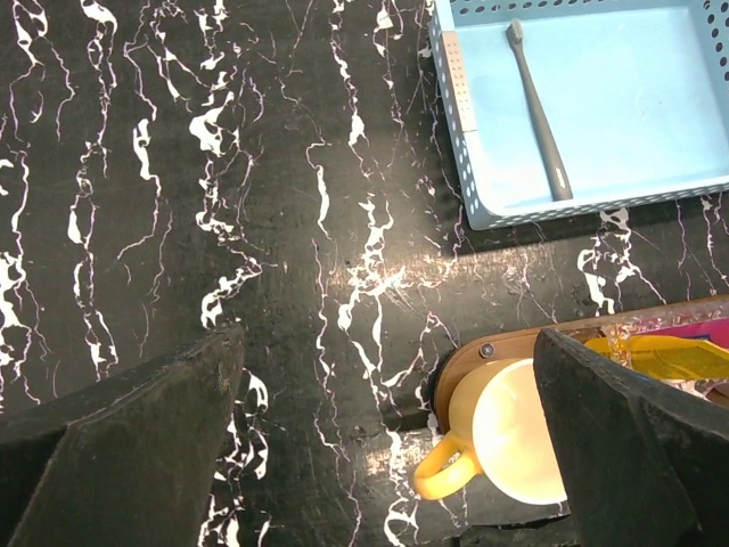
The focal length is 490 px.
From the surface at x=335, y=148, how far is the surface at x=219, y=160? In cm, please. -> Roughly 9.7 cm in a straight line.
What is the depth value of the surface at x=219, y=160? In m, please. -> Looks like 0.419 m.
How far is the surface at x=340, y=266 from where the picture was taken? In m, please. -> That's 0.410 m.
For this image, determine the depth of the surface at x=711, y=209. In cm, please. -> The surface at x=711, y=209 sits about 43.8 cm away.
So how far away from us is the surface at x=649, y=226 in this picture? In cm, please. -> 43.1 cm from the camera.
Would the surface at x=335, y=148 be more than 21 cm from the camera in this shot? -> yes
